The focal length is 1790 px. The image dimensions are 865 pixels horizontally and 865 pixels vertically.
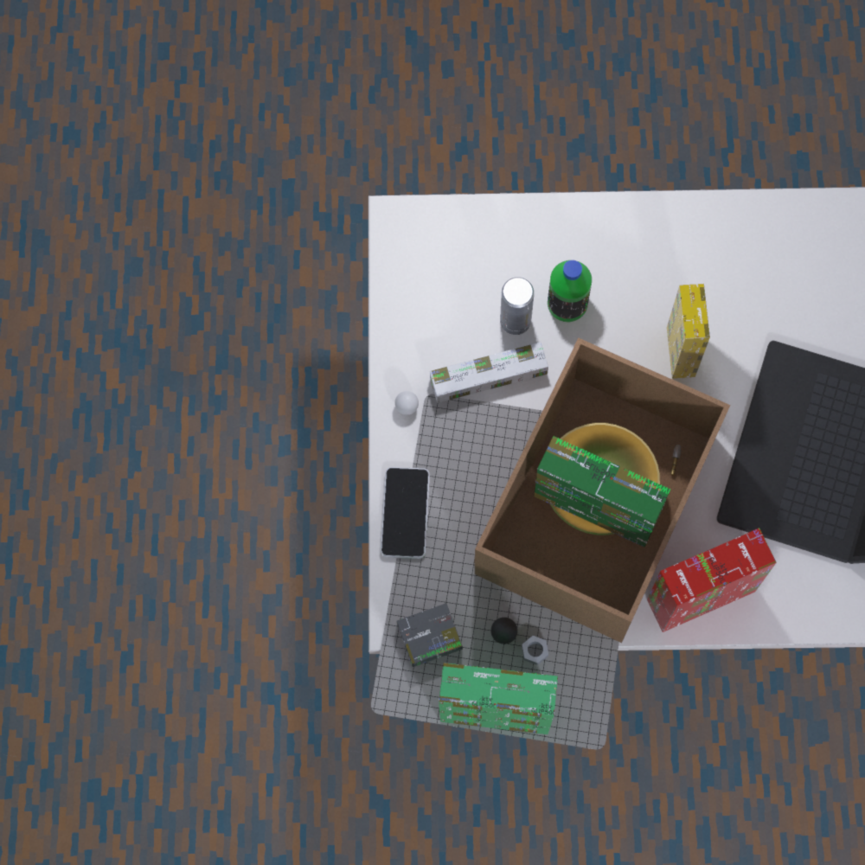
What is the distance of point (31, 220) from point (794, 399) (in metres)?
1.76

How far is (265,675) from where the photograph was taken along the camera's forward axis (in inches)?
139.76

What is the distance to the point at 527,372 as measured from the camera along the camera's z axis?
2949 millimetres

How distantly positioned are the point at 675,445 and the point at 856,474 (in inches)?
11.64

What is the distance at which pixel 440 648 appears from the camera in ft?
9.27

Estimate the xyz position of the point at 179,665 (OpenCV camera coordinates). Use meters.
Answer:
(-0.503, 0.463, 3.559)

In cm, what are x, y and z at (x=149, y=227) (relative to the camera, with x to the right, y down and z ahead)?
(-60.8, -43.9, 384.3)

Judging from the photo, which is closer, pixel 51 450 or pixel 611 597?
pixel 611 597

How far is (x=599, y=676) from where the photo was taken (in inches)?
111.61

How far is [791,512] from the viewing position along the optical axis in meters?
2.90

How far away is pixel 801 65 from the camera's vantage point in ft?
12.90

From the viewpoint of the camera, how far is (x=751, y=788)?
3.47 meters

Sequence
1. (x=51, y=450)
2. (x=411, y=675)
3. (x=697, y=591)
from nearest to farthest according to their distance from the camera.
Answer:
(x=697, y=591) < (x=411, y=675) < (x=51, y=450)

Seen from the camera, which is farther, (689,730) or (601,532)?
(689,730)

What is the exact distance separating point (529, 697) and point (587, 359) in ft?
1.88

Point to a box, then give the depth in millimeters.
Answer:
(688, 330), 2804 millimeters

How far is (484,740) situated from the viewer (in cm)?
350.5

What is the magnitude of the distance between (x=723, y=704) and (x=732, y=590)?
2.729 ft
